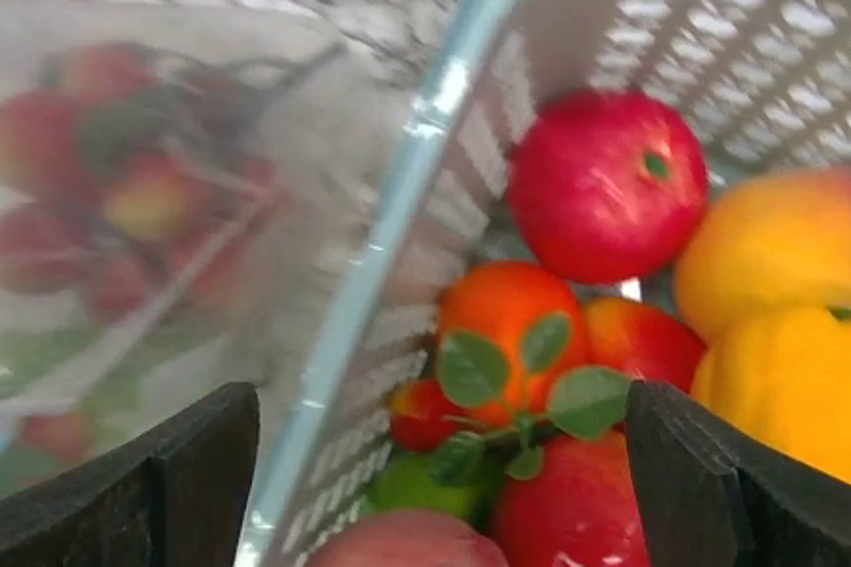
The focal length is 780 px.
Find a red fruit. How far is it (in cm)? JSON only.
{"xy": [611, 178], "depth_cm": 28.8}
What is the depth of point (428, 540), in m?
0.233
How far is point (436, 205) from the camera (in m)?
0.232
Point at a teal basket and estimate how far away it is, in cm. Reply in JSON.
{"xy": [812, 26], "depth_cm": 23.4}
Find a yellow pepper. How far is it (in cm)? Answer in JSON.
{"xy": [830, 390], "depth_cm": 23.5}
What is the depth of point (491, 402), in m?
0.285
